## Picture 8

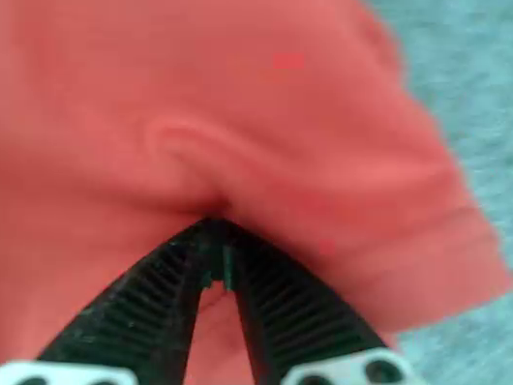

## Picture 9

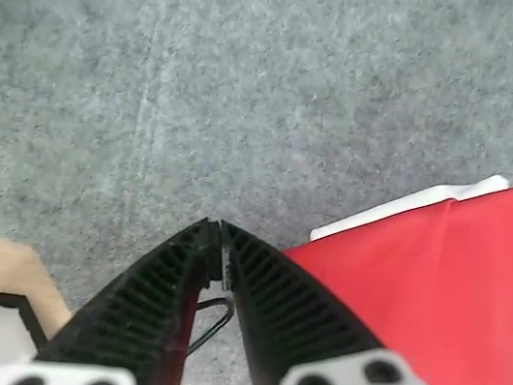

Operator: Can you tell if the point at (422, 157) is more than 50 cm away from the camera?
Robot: No
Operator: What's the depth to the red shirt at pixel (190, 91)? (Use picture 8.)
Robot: 11.3 cm
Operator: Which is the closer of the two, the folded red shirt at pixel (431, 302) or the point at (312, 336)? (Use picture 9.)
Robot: The point at (312, 336)
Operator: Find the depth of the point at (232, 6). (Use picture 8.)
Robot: 10.3 cm
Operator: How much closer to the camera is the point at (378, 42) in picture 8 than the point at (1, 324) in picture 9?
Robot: 11.1 cm
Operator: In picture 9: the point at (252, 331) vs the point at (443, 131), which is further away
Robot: The point at (443, 131)
